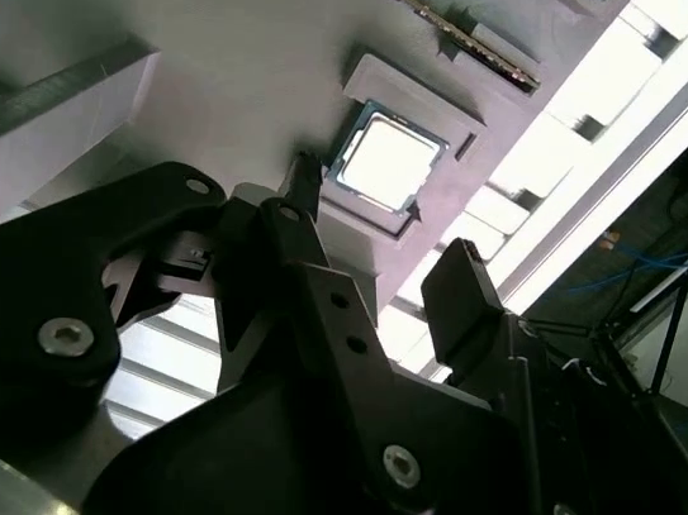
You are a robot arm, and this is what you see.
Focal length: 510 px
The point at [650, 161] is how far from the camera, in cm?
Approximately 22.1 cm.

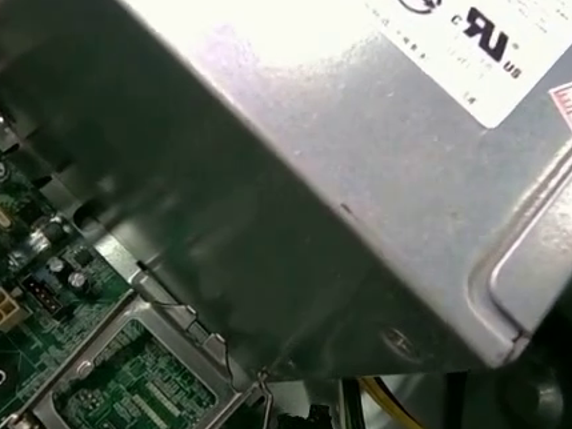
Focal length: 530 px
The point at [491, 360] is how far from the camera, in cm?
Approximately 5.0 cm.

